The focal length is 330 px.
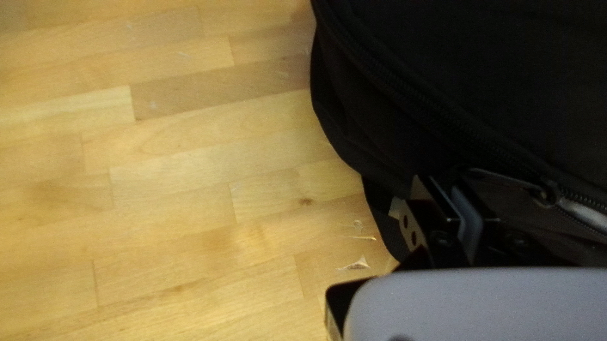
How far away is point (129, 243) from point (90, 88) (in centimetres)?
11.2

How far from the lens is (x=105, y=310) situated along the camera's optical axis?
0.197 metres

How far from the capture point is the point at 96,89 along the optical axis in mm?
228

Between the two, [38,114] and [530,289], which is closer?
[530,289]

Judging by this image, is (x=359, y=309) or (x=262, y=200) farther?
(x=262, y=200)

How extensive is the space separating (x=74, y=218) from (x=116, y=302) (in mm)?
59

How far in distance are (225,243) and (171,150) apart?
0.073 m

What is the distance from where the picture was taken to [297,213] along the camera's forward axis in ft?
0.727

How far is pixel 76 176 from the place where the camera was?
0.213 metres

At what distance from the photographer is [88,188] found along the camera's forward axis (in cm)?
21.2

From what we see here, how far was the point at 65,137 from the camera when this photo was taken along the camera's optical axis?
0.717 ft

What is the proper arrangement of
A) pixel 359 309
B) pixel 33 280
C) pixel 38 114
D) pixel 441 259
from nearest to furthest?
pixel 359 309 → pixel 441 259 → pixel 33 280 → pixel 38 114

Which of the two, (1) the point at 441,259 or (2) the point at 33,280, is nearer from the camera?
(1) the point at 441,259

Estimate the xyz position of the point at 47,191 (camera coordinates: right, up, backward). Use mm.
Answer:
(-161, -9, -209)

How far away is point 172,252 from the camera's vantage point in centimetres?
20.8

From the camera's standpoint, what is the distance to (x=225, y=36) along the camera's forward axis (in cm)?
24.8

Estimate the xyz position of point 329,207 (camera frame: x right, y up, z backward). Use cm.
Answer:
(1.9, -2.1, -22.4)

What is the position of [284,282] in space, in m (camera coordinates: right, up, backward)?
(-0.011, -0.067, -0.210)

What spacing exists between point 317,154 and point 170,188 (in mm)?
101

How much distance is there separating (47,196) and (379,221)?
21.3 cm

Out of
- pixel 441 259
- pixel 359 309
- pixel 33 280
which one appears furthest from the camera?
pixel 33 280

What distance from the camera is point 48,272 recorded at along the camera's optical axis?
19.9cm
